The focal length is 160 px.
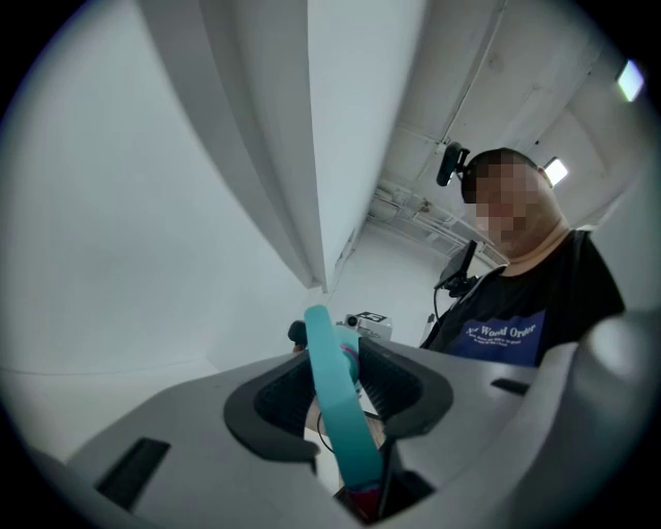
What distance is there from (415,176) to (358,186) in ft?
4.23

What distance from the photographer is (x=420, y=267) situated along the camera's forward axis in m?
2.60

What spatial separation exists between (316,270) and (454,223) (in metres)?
2.27

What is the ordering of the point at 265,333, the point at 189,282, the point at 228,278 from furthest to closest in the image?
1. the point at 265,333
2. the point at 228,278
3. the point at 189,282

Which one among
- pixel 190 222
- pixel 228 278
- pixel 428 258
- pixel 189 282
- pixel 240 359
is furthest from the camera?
pixel 428 258

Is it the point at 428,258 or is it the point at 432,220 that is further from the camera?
the point at 428,258

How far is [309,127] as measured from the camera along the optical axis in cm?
25.3

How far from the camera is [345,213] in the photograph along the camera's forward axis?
94.4 cm

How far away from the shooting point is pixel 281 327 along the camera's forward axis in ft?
4.41

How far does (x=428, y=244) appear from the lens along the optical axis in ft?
8.90

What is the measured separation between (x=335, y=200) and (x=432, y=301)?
264.4cm

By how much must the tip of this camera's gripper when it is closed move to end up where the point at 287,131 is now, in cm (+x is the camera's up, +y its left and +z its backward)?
(35.1, 11.0, -17.3)

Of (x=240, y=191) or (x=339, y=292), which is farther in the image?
(x=339, y=292)

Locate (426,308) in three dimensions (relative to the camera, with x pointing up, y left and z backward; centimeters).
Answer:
(-76.1, -158.2, -237.0)

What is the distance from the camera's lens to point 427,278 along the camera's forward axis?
2.54 metres

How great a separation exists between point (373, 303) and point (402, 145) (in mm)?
2176

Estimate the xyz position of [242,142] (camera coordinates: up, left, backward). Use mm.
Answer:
(289, 215, -284)

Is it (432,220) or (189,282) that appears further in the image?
(432,220)

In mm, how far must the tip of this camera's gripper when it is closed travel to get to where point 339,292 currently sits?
2309

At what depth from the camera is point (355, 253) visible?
2.63 m

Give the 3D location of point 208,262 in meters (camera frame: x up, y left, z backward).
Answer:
(0.002, 0.340, -0.360)

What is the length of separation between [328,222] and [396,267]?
7.205 feet

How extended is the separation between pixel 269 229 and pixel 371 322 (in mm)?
499

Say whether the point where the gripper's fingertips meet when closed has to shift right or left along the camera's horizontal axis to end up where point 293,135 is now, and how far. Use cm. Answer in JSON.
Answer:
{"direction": "left", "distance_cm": 9.5}

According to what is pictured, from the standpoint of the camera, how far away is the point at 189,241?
0.28m

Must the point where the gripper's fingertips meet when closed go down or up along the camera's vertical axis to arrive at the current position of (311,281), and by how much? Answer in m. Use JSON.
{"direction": "down", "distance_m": 0.143}

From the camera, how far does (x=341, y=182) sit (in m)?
0.59
